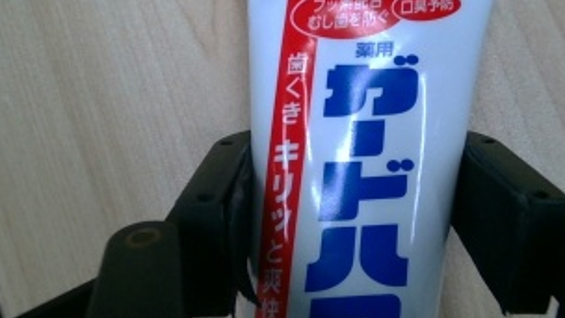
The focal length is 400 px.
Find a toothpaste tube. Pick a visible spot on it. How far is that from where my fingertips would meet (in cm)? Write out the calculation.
Where the fingertips would meet: pixel (350, 162), depth ≈ 11.2 cm
Toothpaste tube: pixel (367, 34), depth ≈ 7.6 cm
Forward = object depth - fingertip depth = 7.6 - 11.2 = -3.6 cm
Right of the fingertips ≈ 0.0 cm
Down from the fingertips ≈ -2.7 cm
Total distance = sqrt(forward^2 + right^2 + down^2) = sqrt((-3.6)^2 + 0.0^2 + (-2.7)^2) = 4.5 cm
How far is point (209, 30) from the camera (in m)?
0.108
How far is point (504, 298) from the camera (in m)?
0.071
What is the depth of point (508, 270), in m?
0.070
